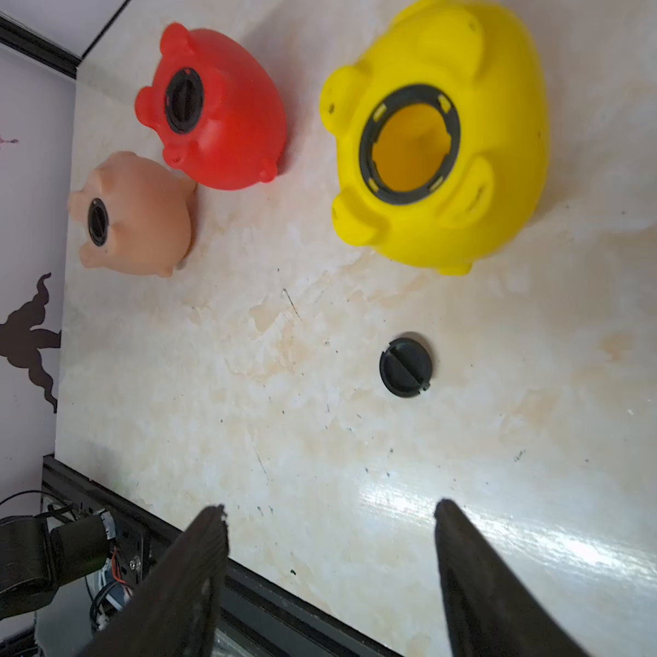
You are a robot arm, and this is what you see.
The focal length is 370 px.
Input: In a depth map coloured red for near and blue for far, would the pink pig near column 131, row 199 be bluer than the yellow piggy bank near column 434, row 110?
Output: yes
Input: If a background remover erased everything farther away than the nearer of the yellow piggy bank near column 434, row 110 and the pink pig near column 131, row 199, would the yellow piggy bank near column 434, row 110 be erased?
Output: no
Input: If a robot misplaced the pink pig near column 131, row 199 onto the yellow piggy bank near column 434, row 110's location, which direction in the image fixes it, right or left?
Output: left
Input: If we want the pink pig near column 131, row 199 and the yellow piggy bank near column 434, row 110 less likely to touch, which way should the pink pig near column 131, row 199 be nudged sideways in the picture, right or left?
Output: left
